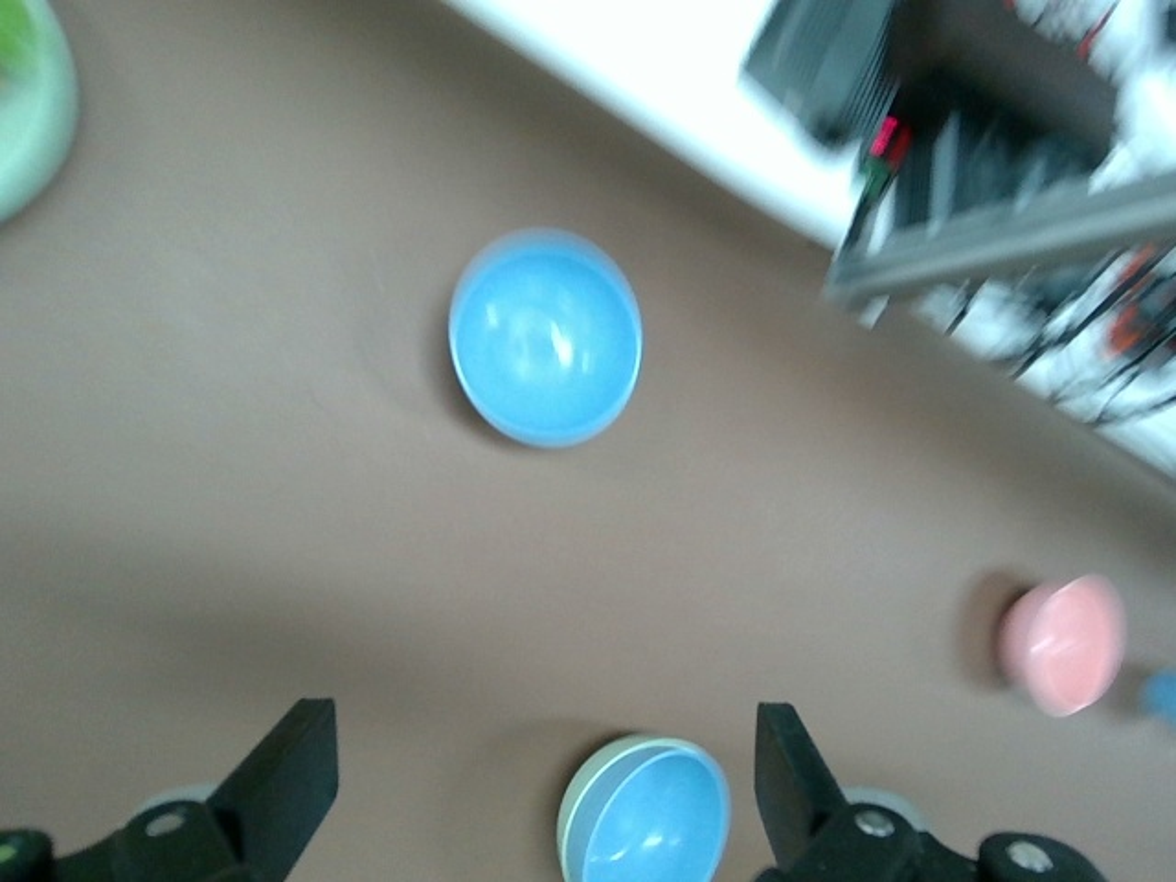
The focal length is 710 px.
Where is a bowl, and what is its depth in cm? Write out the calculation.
Pixel: (544, 320)
Endpoints: (545, 230), (545, 445)
Apparent span = 445 - 230 = 215 px
Actual span ≈ 16.3 cm
Distance from the camera = focal length * actual span / apparent span = 710 * 16.3 / 215 = 53.8 cm
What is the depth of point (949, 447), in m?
0.724
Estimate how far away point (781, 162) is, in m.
0.602
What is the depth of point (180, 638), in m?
0.436
